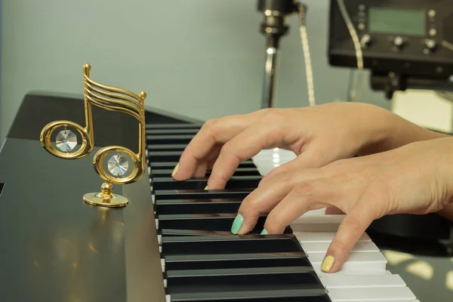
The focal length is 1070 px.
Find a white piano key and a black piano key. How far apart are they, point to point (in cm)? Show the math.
White piano key: pixel (361, 281), depth ≈ 64.2 cm
Black piano key: pixel (241, 278), depth ≈ 62.1 cm
Difference across the image ≈ 7.2 cm
Depth difference = 64.2 - 62.1 = 2.1 cm
Distance = √(difference across the image² + depth difference²) = √(7.2² + 2.1²) = 7.5 cm
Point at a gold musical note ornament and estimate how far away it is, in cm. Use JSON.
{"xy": [88, 140], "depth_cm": 74.2}
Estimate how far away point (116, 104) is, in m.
0.73
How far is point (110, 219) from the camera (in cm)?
70.2
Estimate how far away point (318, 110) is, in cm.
85.2
